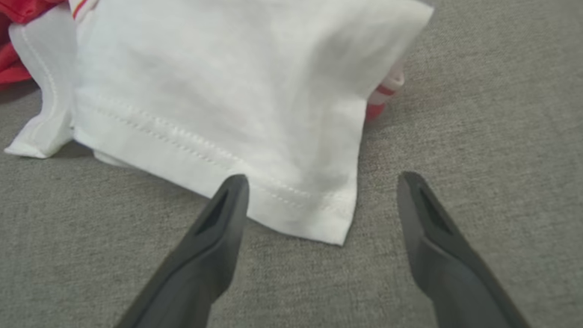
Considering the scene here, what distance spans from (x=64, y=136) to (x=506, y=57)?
19.9 cm

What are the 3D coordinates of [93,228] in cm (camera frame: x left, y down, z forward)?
(8.1, 2.6, 15.7)

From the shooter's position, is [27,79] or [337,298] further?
[27,79]

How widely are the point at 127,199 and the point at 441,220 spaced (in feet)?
0.417

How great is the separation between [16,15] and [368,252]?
201 millimetres

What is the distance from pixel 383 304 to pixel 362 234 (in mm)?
23

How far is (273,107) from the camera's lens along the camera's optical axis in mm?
120

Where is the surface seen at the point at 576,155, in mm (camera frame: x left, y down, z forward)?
(-93, -3, 113)

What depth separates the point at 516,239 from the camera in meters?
0.108

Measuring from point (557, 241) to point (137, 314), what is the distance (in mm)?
113

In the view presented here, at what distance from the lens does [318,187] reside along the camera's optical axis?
122mm

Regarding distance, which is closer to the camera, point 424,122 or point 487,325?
point 487,325

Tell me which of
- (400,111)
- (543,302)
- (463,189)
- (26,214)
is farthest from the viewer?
(26,214)

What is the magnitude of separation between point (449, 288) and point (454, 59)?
10.8 centimetres

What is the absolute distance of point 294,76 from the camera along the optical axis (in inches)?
4.43

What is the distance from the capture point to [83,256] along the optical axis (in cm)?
15.2

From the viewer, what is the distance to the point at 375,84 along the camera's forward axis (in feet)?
0.386

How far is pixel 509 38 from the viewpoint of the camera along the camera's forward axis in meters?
0.143

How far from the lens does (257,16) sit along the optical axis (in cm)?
11.6

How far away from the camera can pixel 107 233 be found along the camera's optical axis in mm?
153

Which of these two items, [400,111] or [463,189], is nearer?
[463,189]

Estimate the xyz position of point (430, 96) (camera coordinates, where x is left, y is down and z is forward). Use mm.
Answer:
(-54, -27, 140)

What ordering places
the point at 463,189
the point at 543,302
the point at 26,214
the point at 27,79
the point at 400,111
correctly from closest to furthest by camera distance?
the point at 543,302 < the point at 463,189 < the point at 400,111 < the point at 26,214 < the point at 27,79
